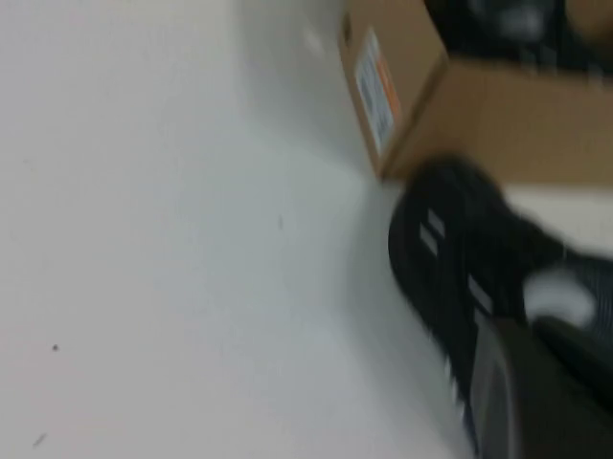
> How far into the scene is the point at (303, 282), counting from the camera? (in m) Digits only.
0.377
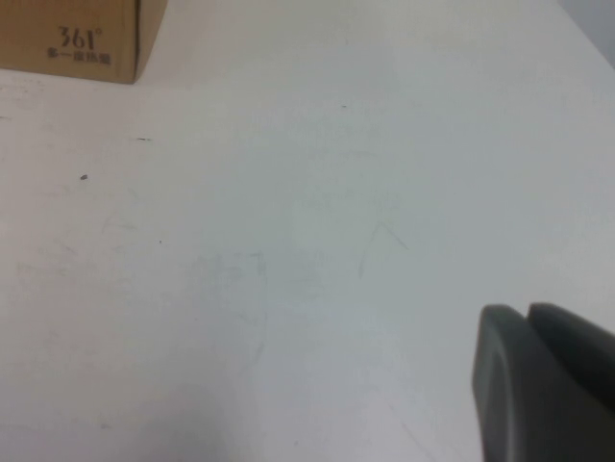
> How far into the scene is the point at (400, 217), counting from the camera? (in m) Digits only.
0.350
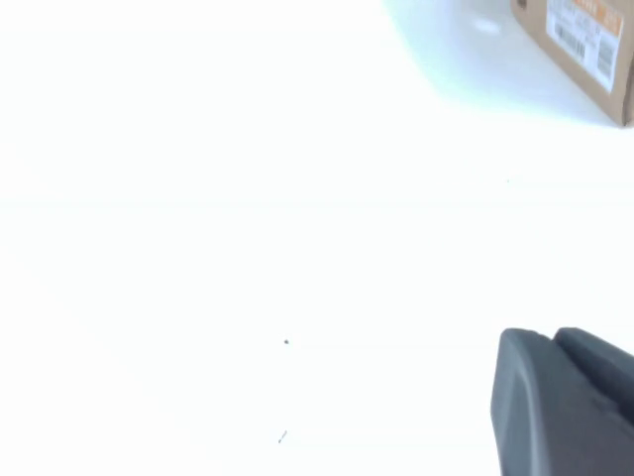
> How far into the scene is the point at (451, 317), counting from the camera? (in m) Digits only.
0.281
